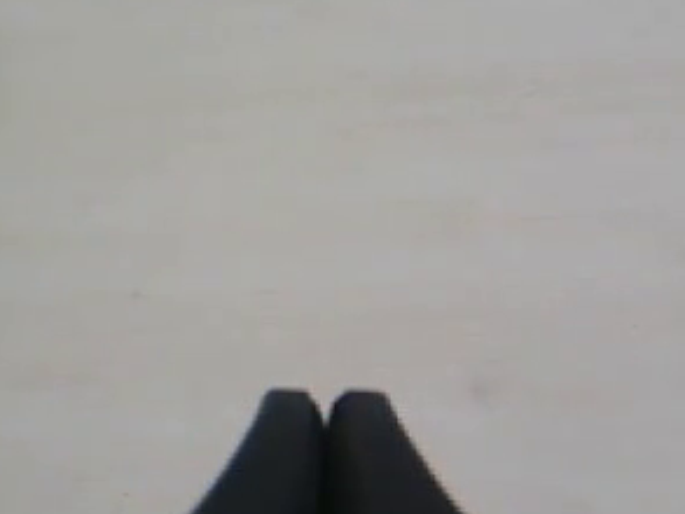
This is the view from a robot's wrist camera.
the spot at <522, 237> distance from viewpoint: 0.439 metres.
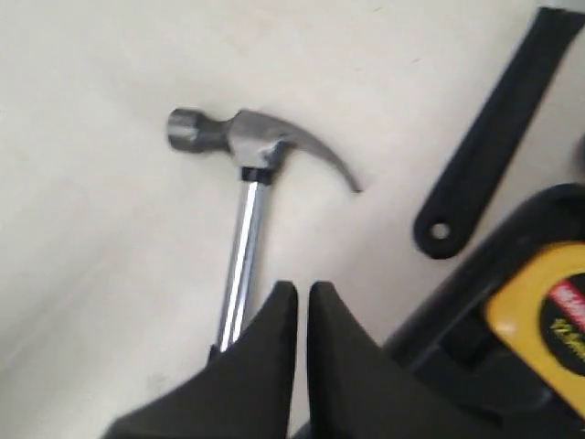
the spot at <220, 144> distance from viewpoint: 0.227 metres.
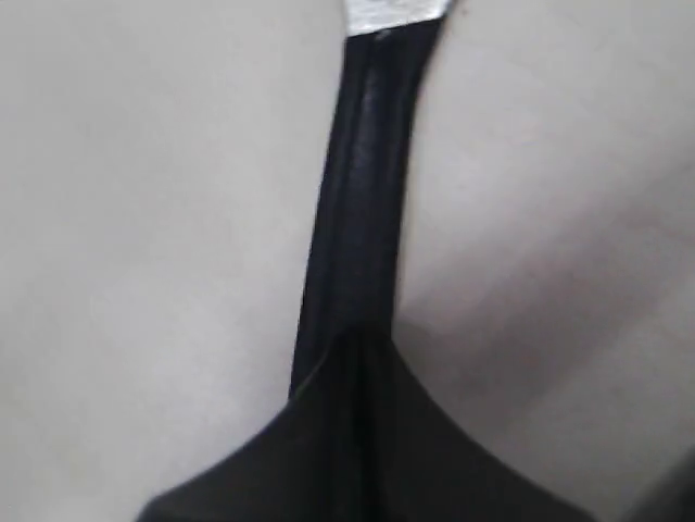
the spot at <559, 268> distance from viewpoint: 0.116 metres.
